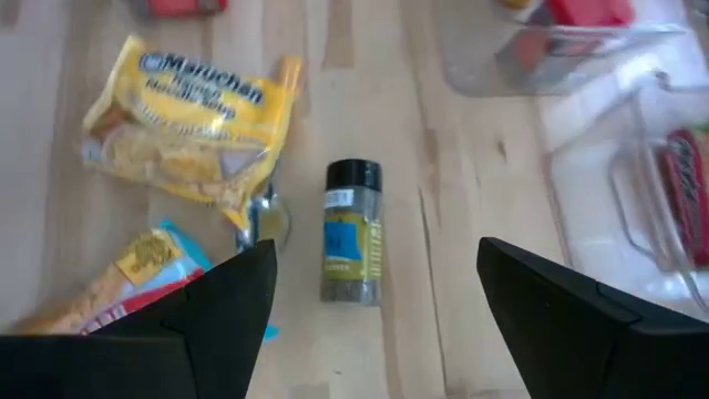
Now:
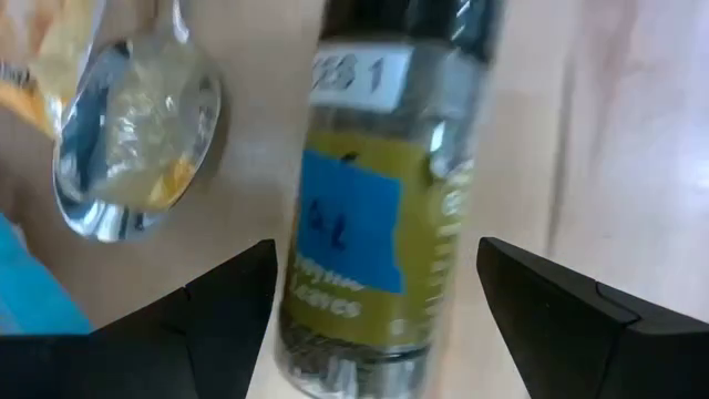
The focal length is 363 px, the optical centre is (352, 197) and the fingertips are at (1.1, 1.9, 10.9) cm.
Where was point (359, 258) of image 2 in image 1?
[346, 250]
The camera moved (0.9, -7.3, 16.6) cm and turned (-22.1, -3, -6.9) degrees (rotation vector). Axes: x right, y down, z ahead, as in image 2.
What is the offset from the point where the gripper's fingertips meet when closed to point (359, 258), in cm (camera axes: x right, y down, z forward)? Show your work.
Same point in image 1: (346, 250)
Lens distortion: small
Without the rotation = (346, 250) rotated by (22.1, 3, 6.9) degrees = (367, 108)
Disparity in y = 108 − 258 = -150 px
Pixels from centre = 108 − 197 = -89 px
Depth = (focal length × move down − pixels from centre × move ahead) / disparity = (363 × (-7.3) − (-89) × 16.6) / (-150) = (-2649.9 − (-1477.4)) / (-150) = -1172.5 / (-150) = 7.8 cm
Right of the camera = (x − centre x) × depth / focal length = (359 − 352) × 7.8 / 363 = 0.2 cm
Down from the camera = (y − centre y) × depth / focal length = (258 − 197) × 7.8 / 363 = 1.3 cm
Offset = (right, down, depth) − fingertips = (0.2, 1.3, 7.8) − (1.1, 1.9, 10.9) = (-0.9, -0.6, -3.1) cm
Between the fingers? maybe
